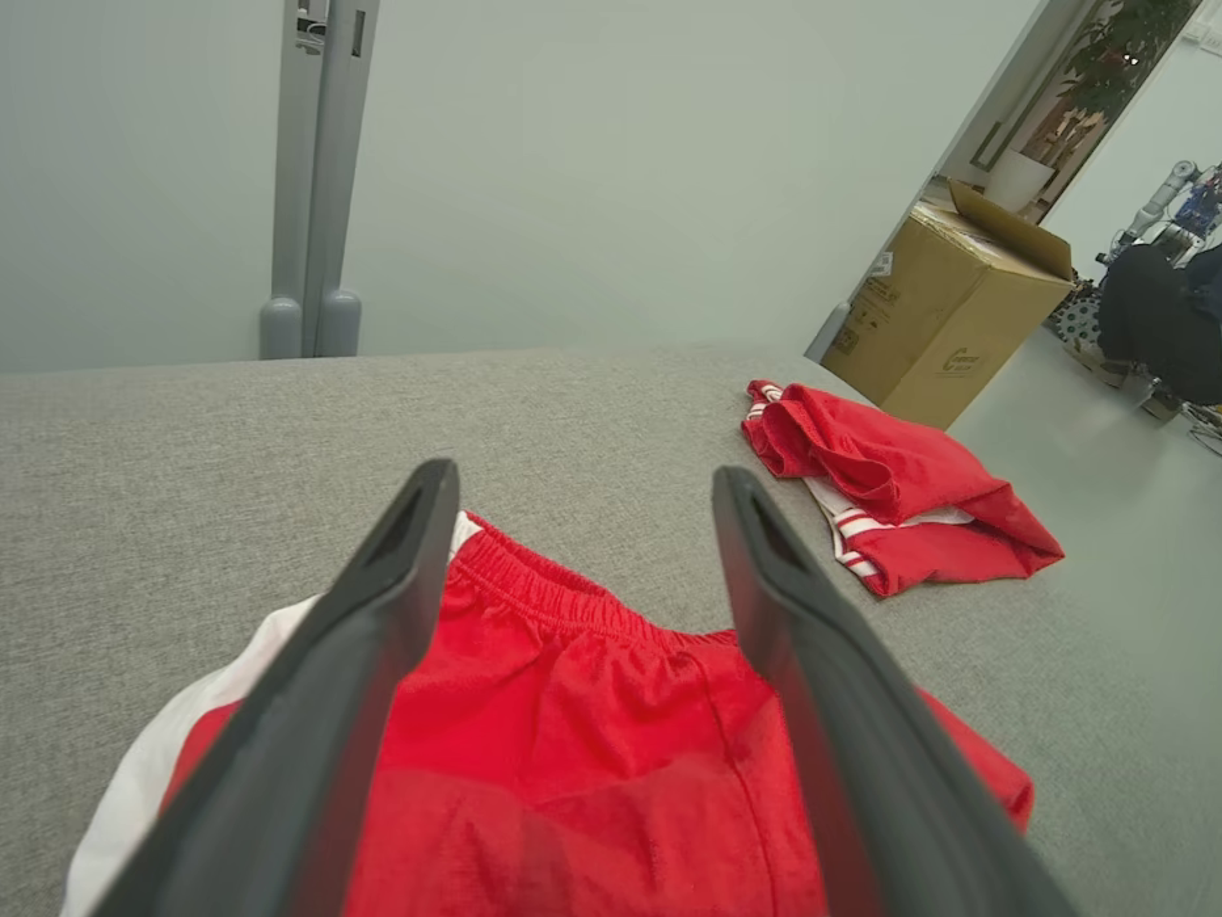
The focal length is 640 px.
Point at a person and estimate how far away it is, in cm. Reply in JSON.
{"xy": [1201, 323], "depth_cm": 173.6}
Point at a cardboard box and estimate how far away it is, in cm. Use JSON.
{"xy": [946, 323], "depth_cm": 97.9}
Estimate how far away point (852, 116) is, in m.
0.77
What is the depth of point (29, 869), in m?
0.15
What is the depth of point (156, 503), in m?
0.23
